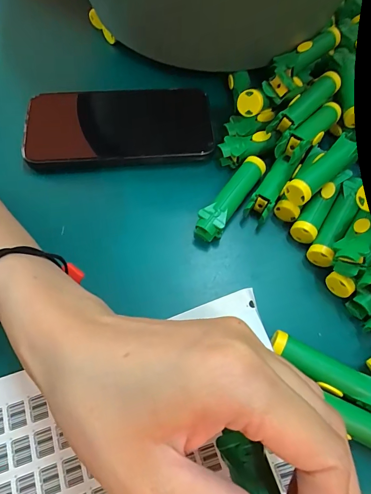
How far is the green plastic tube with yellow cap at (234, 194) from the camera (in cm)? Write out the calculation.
Opposite edges: (256, 156), (200, 238)
Real span ≈ 8.1 cm
Span in the image = √((256 − 200)² + (238 − 156)²) = 99 px
Focal length ≈ 330 px
Depth = focal length × real span / span in the image = 330 × 8.1 / 99 = 27.0 cm
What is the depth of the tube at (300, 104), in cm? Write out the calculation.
Opposite edges: (269, 132), (336, 72)
Real span ≈ 7.6 cm
Span in the image = √((336 − 269)² + (132 − 72)²) = 90 px
Depth = focal length × real span / span in the image = 330 × 7.6 / 90 = 27.9 cm
